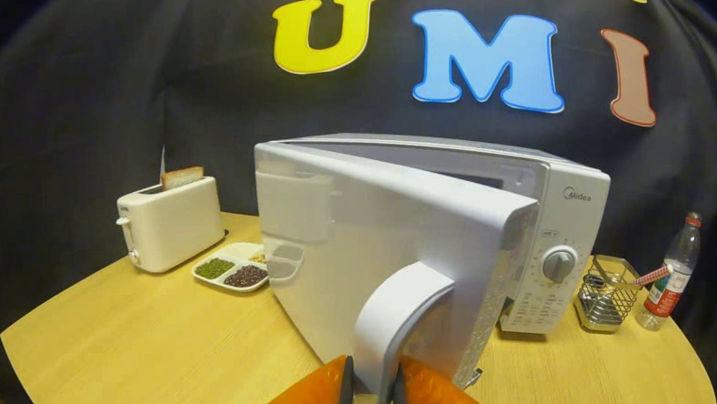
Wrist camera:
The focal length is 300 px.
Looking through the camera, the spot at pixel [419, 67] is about 64 cm away.
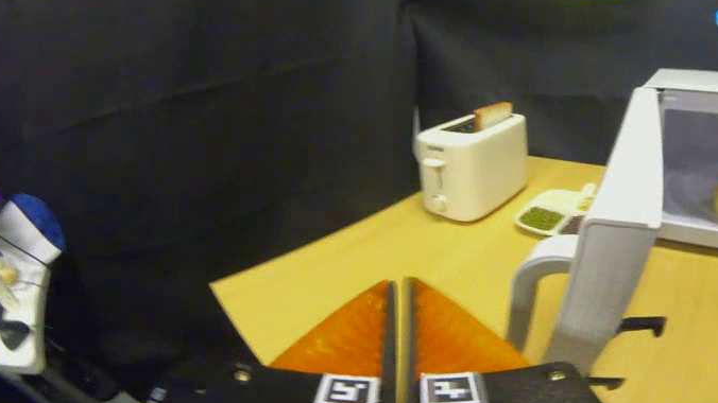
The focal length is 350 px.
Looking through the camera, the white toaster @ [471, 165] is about 50 cm away.
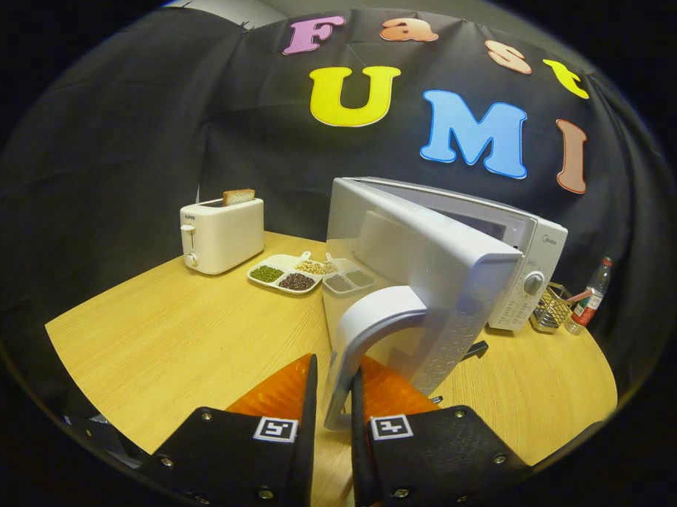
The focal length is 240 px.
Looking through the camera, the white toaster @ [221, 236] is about 47 cm away.
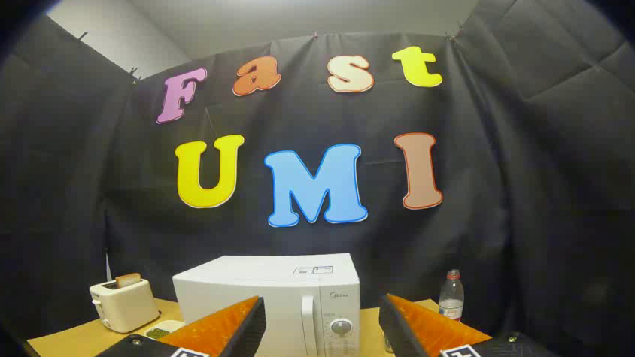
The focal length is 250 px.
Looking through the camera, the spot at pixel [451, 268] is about 70 cm away.
